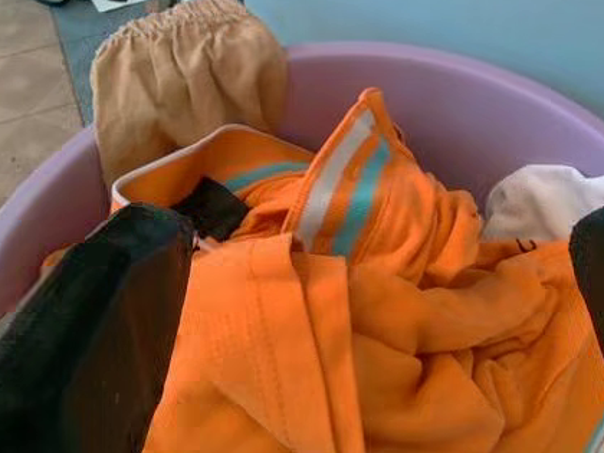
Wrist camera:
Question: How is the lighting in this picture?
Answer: Fairly soft and even

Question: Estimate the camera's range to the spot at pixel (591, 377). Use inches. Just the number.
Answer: 9.0

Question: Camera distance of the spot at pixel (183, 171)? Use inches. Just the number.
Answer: 10.6

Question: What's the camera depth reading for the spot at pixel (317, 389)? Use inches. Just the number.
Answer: 6.8

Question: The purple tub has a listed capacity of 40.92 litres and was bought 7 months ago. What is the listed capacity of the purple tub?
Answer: 40.92 litres

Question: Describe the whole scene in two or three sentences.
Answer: A round purple tub holds a heap of laundry, mostly bright orange fabric with white and teal stripes. A tan cloth item with a gathered edge hangs over the rim, and some white fabric sits at the right. Dark gripper fingers show at both sides of the view.

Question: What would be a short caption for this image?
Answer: Laundry in a purple tub

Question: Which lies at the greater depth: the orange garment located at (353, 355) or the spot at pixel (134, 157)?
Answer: spot at pixel (134, 157)

